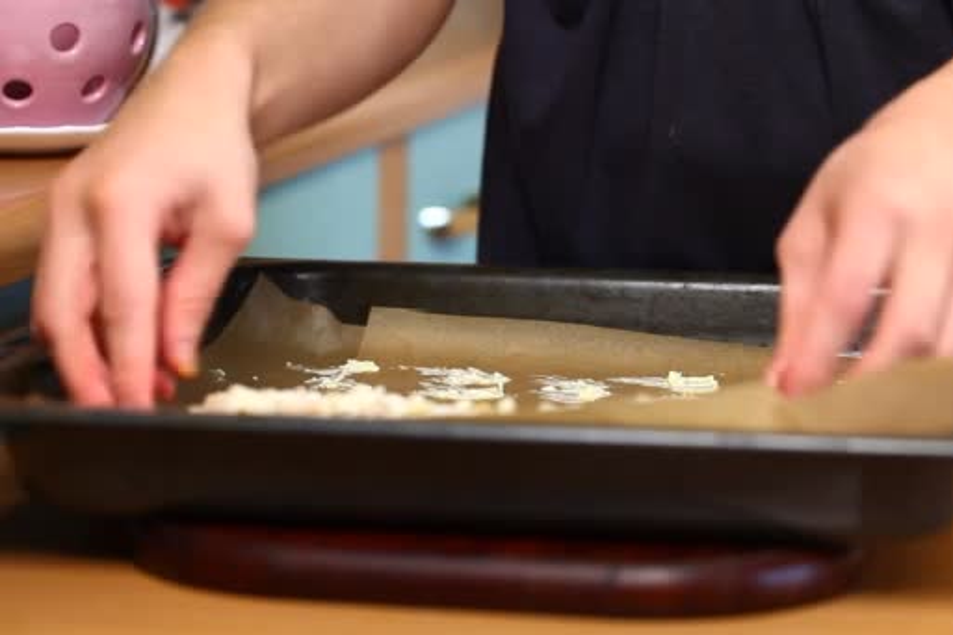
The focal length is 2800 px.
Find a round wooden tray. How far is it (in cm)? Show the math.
Location: (493, 569)
Edge pixels: (136, 557), (849, 580)
Size in pixels = √((849 − 136)² + (580 − 557)²) = 713 px
Actual size ≈ 26.6 cm
Distance = focal length × actual size / size in pixels = 2800 × 26.6 / 713 = 104.5 cm
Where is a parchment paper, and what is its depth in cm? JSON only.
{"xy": [584, 359], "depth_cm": 131.3}
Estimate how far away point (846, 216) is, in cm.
104.8
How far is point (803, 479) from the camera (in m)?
1.024
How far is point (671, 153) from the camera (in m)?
1.461
